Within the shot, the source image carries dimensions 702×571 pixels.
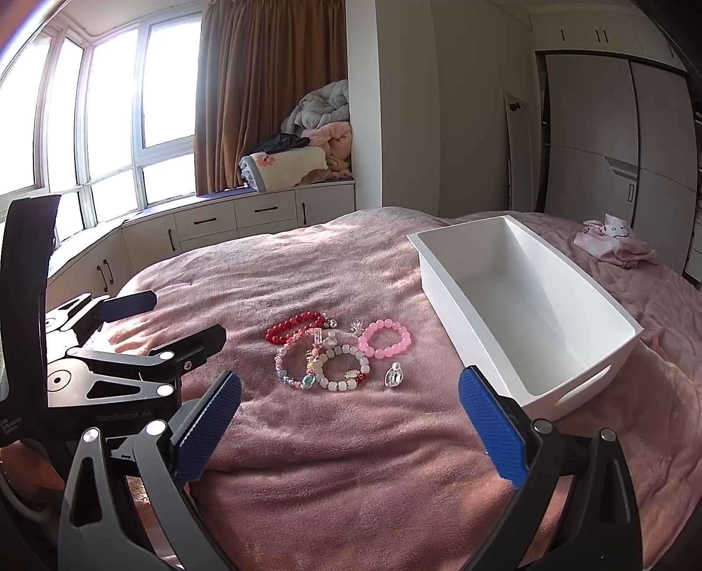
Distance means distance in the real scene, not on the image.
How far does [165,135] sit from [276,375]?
2099 mm

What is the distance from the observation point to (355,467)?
19.8 cm

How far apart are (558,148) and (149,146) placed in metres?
3.350

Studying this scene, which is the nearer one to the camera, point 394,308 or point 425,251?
point 425,251

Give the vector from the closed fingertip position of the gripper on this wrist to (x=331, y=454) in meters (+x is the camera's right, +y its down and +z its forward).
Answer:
(-0.018, 0.107, 0.077)

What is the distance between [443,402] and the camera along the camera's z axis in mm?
252

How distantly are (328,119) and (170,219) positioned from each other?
1.084m

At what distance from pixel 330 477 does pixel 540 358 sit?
11.04 inches

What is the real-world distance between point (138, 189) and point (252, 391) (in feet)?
6.943

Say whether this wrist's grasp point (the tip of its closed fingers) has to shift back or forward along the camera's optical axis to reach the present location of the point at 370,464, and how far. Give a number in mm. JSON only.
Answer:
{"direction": "forward", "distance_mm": 72}

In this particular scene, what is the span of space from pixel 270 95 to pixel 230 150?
19.95 inches

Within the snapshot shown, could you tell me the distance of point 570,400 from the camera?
164 mm

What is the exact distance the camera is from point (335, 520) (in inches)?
6.05

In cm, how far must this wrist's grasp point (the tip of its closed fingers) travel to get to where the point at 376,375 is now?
17.3

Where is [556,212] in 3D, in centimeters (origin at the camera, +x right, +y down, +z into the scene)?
(186.2, -71.5, 183.5)

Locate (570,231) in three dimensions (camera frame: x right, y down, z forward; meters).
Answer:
(0.881, -0.242, 0.796)

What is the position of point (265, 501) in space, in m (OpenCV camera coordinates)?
(-0.072, 0.176, 0.167)

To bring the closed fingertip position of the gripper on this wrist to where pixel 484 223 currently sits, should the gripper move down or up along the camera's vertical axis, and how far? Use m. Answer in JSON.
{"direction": "up", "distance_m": 0.144}

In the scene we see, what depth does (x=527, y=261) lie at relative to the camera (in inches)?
13.29

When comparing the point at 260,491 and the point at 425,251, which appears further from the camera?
the point at 425,251

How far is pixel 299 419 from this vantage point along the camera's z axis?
0.792ft

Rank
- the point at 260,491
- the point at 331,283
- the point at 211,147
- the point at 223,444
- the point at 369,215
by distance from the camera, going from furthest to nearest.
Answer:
the point at 211,147 > the point at 369,215 > the point at 331,283 > the point at 223,444 > the point at 260,491

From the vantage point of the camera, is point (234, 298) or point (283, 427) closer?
point (283, 427)

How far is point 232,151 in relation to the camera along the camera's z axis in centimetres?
151.2

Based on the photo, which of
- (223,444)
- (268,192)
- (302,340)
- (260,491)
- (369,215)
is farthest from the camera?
(268,192)

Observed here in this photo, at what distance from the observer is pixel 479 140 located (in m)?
1.511

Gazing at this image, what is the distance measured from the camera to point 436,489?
17.1cm
